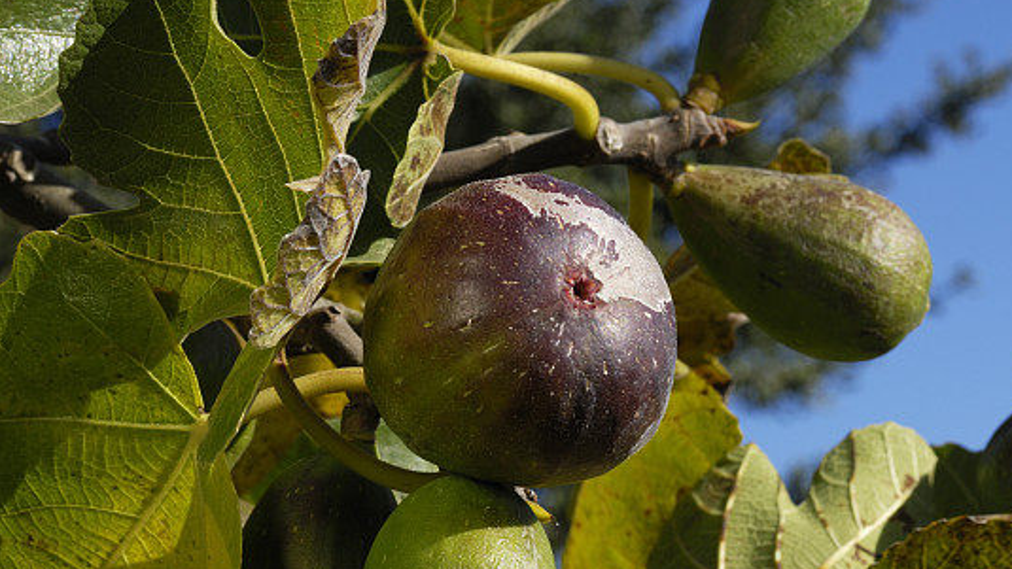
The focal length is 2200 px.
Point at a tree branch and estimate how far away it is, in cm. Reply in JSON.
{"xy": [600, 150], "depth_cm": 37.0}
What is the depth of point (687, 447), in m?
0.426
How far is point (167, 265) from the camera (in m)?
0.333
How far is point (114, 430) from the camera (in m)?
0.331
